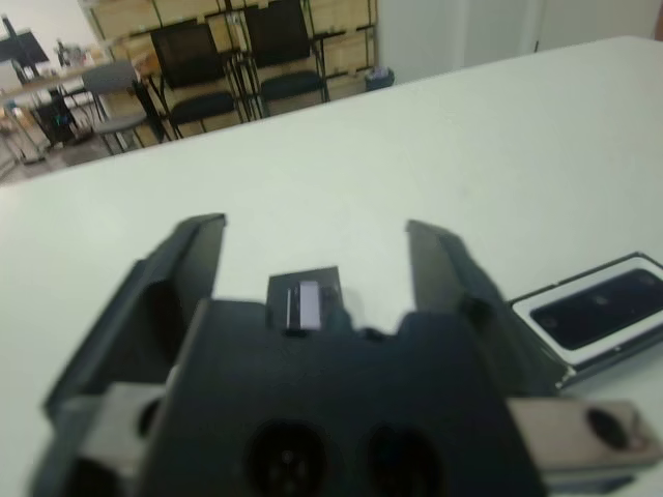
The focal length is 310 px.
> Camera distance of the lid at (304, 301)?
about 20.4 centimetres
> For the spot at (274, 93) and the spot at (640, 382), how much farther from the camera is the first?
about 208.2 centimetres
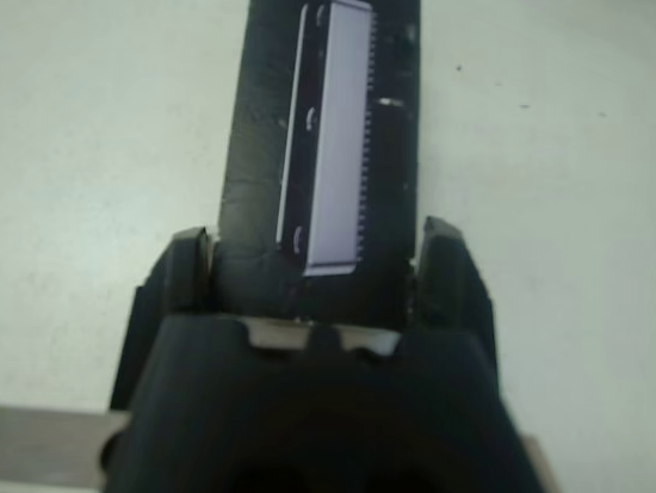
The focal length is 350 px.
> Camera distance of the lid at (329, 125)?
about 10.0 centimetres
